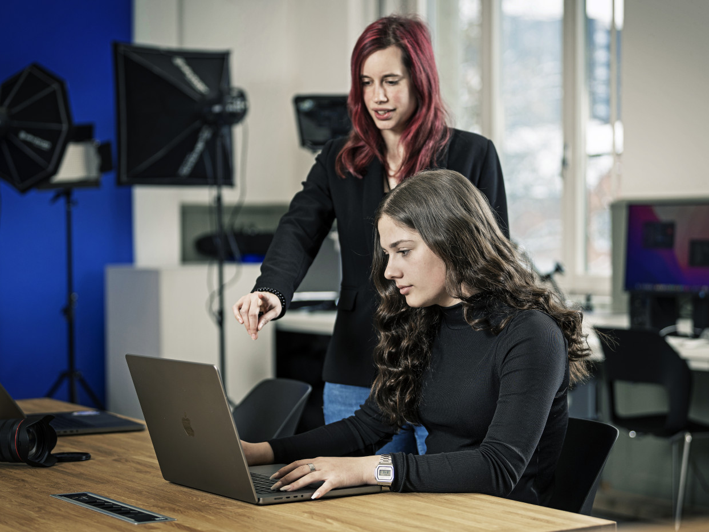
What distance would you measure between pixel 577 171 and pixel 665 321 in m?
1.02

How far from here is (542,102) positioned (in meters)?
4.61

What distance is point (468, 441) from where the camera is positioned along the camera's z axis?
1.53 m

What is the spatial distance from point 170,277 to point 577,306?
2892mm

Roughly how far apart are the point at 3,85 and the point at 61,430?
8.47ft

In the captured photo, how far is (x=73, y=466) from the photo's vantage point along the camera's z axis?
161 centimetres

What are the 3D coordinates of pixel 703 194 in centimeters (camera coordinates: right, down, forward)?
(149, -31, 369)

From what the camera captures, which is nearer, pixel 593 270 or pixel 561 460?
pixel 561 460

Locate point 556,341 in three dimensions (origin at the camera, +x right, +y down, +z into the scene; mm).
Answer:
(337, 125, 1438)

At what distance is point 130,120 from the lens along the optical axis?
156 inches

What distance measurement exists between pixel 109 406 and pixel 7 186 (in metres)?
1.31

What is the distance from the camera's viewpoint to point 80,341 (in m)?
4.81

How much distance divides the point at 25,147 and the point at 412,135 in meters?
2.60

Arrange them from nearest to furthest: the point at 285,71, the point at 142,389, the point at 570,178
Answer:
the point at 142,389 → the point at 570,178 → the point at 285,71

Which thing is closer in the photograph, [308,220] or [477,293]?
[477,293]

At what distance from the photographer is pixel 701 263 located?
11.8ft

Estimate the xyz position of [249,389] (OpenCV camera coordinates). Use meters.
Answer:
(-0.56, 0.66, 4.56)

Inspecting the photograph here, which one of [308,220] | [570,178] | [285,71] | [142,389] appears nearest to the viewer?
[142,389]

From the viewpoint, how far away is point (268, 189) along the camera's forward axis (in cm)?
527

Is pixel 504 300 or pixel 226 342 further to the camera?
pixel 226 342

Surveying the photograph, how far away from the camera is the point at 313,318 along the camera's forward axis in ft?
14.0

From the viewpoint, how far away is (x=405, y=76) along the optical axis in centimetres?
191

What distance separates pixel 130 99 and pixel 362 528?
3.20 metres
